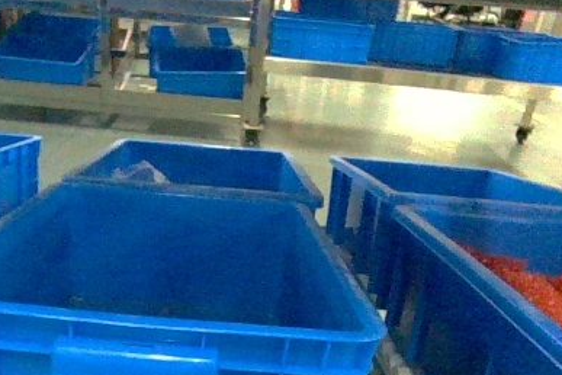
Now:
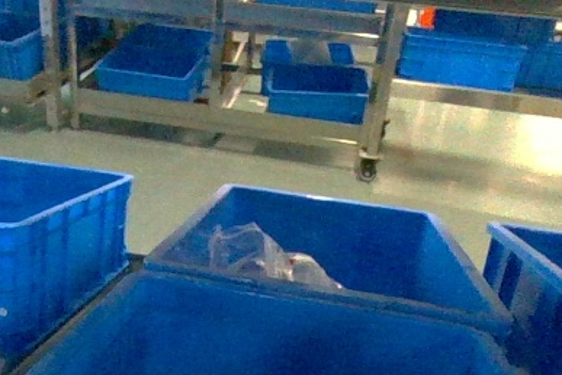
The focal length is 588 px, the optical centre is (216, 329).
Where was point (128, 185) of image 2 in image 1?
[38, 144]
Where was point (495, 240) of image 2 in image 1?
[335, 168]
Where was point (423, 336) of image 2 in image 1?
[263, 211]
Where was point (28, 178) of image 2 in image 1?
out of view
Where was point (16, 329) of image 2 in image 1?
out of view
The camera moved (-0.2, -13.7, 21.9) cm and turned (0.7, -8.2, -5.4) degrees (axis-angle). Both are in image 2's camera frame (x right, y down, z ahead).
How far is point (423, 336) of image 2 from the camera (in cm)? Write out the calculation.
Match in image 1: (263, 211)
Lens distortion: small
With the camera's turn undone = (263, 211) rotated by (-0.7, 8.2, 5.4) degrees = (360, 225)
Shift in y = 225 − 336 = -111 px
Pixels from centre = 225 − 329 = -104 px
Depth = (focal length × move down − pixels from centre × move ahead) / shift = (588 × (-13.7) − (-104) × 21.9) / (-111) = (-8055.6 − (-2277.6)) / (-111) = -5778 / (-111) = 52.1 cm
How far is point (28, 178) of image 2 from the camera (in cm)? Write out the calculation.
Match in image 1: out of view, so can't triangulate
Estimated depth ≈ 102.4 cm
